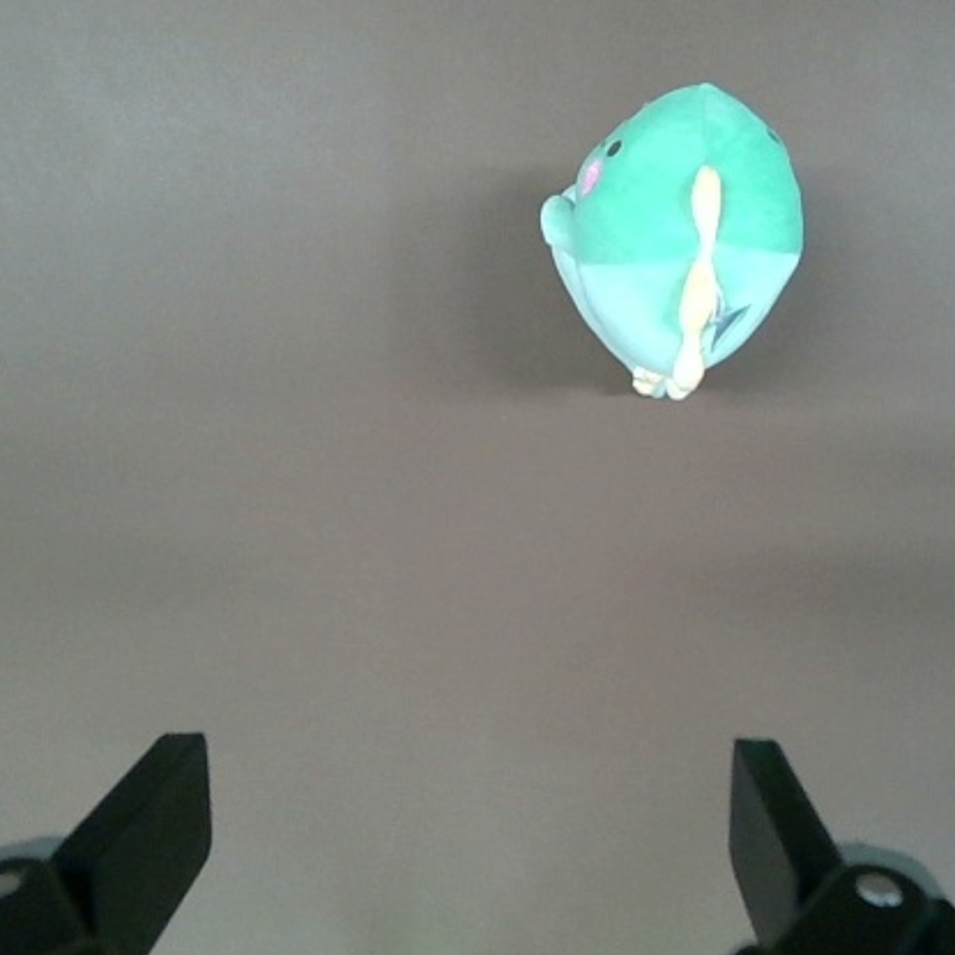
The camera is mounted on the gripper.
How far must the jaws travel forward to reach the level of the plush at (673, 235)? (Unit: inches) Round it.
Approx. 9 in.
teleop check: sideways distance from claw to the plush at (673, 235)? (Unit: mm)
Right: 69 mm.
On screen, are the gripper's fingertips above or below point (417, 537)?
Below.
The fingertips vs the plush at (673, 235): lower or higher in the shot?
Lower.
